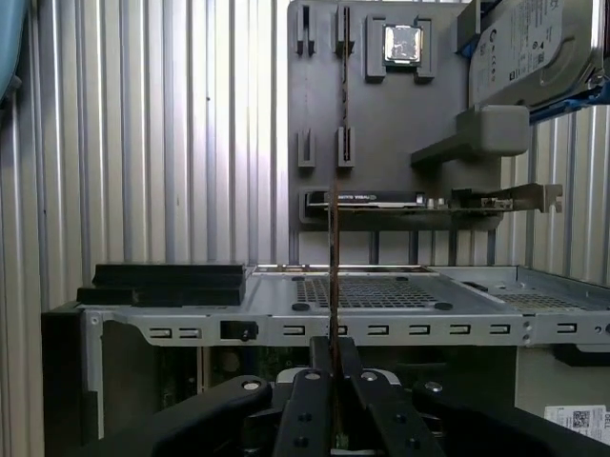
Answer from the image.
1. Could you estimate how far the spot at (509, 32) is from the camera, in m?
0.288
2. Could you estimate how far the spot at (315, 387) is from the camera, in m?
0.112
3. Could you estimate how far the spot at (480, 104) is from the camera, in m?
0.331
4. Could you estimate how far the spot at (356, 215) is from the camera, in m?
0.358
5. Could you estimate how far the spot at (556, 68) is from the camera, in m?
0.243
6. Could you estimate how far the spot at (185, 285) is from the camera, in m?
0.217
